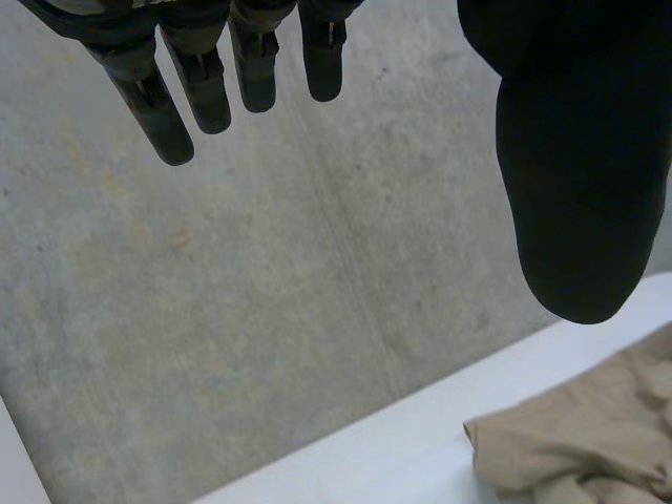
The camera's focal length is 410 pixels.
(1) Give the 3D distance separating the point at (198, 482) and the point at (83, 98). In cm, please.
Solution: 63.8 cm
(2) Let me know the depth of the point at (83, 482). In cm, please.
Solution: 64.0 cm
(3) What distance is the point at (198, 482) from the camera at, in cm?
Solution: 67.8 cm
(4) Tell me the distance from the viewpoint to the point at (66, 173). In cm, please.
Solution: 62.0 cm
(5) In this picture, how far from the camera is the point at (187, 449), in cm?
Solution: 67.3 cm
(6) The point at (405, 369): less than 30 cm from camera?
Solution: no
